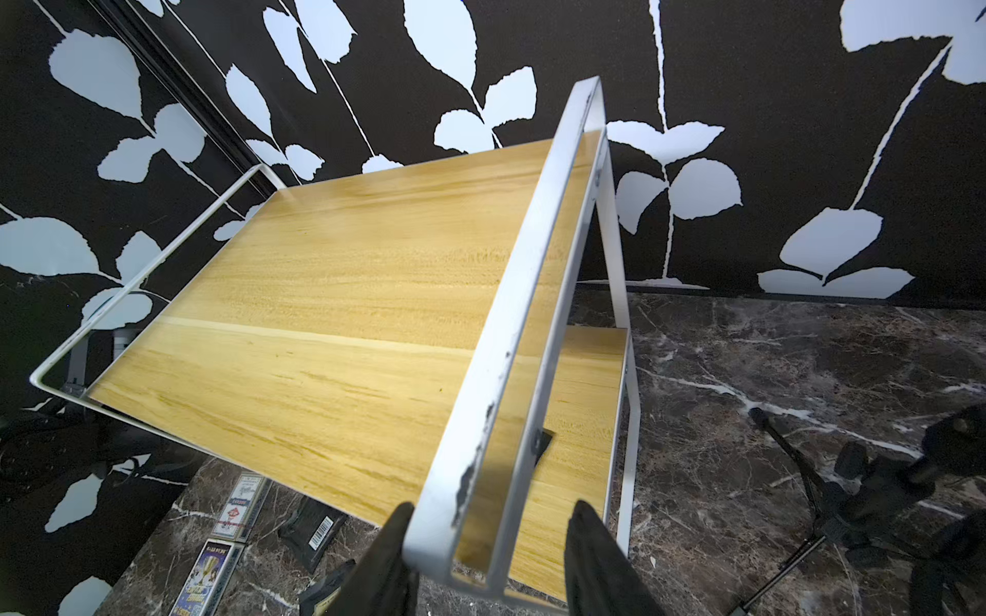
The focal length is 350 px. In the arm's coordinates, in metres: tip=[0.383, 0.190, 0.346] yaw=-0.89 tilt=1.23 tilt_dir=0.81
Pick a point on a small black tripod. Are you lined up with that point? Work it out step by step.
Small black tripod: pixel (854, 518)
Where the gripper would land if lowered vertically: (490, 513)
Error right in the picture ≈ 0.191 m
Error up in the picture ≈ 0.042 m
Picture right, in the arm's axes = (cos(yaw), sin(yaw)) = (cos(-0.89), sin(-0.89)) = (0.629, -0.777)
Picture up, in the arm's axes = (-sin(yaw), cos(yaw)) = (0.777, 0.629)
Move = error right × picture right + error up × picture up = 0.191 × (0.629, -0.777) + 0.042 × (0.777, 0.629) = (0.153, -0.122) m
Target = tip + move = (0.383, 0.190) + (0.153, -0.122) = (0.536, 0.068) m
Length of the move = √(0.153² + (-0.122)²) = 0.196 m
Lined up (within 0.02 m)? 0.196 ≥ 0.02, so no
